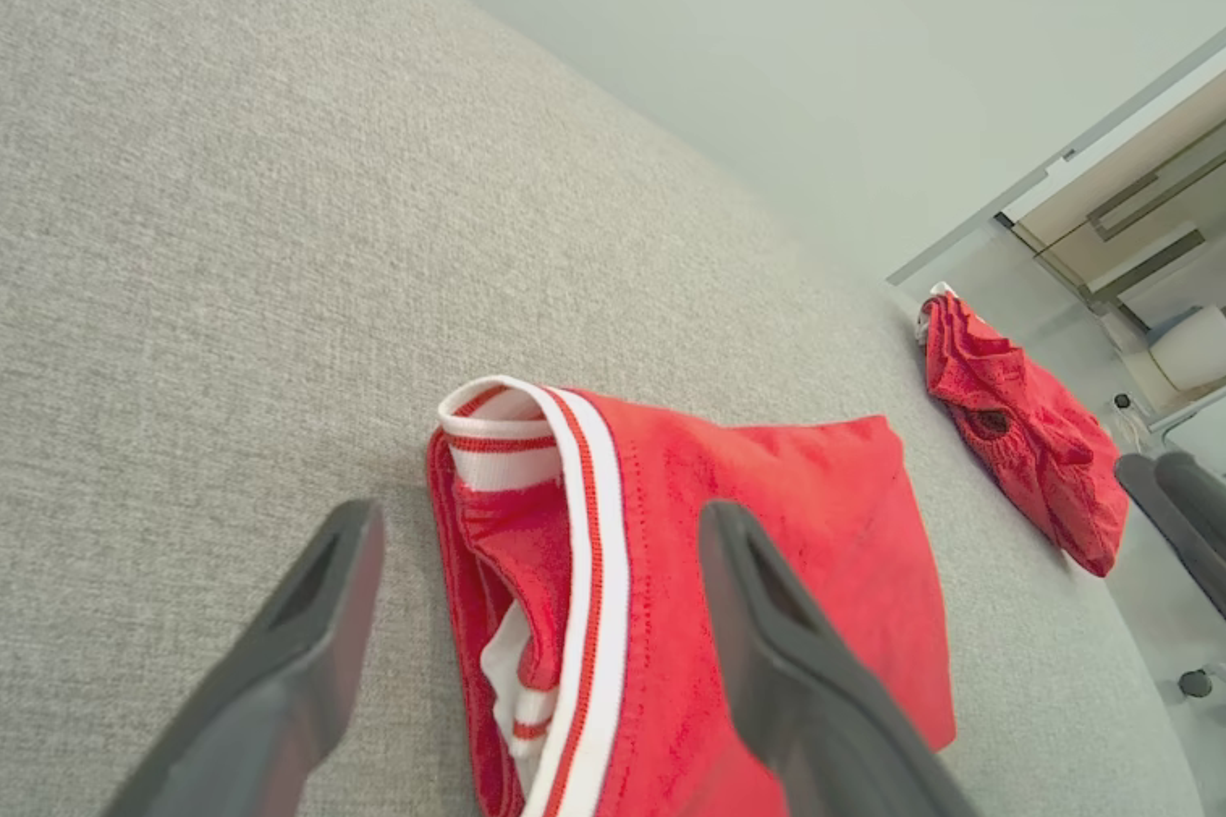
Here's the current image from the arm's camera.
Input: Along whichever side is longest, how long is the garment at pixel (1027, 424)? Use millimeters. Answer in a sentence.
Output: Measured along its longest side, the garment at pixel (1027, 424) is about 167 mm.
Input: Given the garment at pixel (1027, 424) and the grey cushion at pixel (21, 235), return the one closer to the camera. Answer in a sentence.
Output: Comparing the garment at pixel (1027, 424) with the grey cushion at pixel (21, 235), the nearer to the camera is the grey cushion.
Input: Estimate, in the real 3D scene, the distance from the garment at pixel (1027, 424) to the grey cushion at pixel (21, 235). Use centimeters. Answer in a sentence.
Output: The 3D distance between the garment at pixel (1027, 424) and the grey cushion at pixel (21, 235) comes to 48.4 cm.
